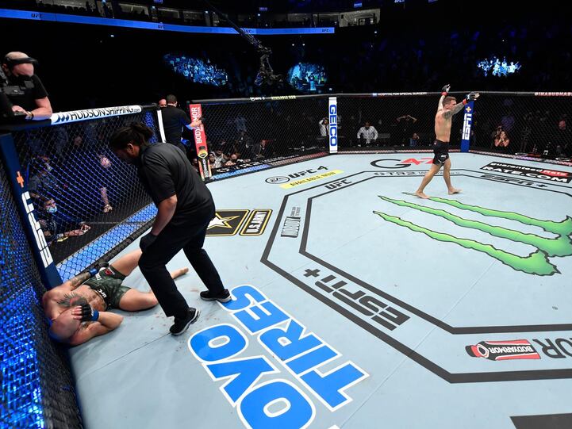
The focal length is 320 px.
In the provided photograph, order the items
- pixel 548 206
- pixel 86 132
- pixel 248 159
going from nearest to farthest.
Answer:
pixel 548 206 → pixel 86 132 → pixel 248 159

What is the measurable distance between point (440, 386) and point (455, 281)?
1127 mm

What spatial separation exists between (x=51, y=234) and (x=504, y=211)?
557 cm

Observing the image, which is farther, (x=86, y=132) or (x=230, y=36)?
(x=230, y=36)

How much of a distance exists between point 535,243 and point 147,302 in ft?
11.9

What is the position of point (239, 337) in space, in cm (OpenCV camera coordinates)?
(-31, 82, 212)

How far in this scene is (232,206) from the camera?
4.57 meters

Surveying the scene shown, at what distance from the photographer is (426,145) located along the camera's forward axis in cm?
847

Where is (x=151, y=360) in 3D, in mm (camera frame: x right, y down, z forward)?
(-845, 916, 1992)

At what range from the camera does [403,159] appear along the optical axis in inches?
264

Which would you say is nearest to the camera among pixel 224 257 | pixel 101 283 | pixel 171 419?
pixel 171 419

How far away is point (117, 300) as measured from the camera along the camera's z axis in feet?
7.96

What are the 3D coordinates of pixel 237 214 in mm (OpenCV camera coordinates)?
(-651, 2, 4277)

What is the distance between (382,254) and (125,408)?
234cm

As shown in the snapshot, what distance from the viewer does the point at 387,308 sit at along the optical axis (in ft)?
7.68

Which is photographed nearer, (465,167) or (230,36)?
(465,167)

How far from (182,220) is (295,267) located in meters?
1.27

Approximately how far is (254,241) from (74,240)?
2.24 metres

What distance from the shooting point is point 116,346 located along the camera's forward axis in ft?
6.93

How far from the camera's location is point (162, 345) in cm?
210

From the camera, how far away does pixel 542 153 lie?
271 inches

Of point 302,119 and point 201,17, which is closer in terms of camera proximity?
point 302,119

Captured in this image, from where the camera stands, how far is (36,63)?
2.62 m
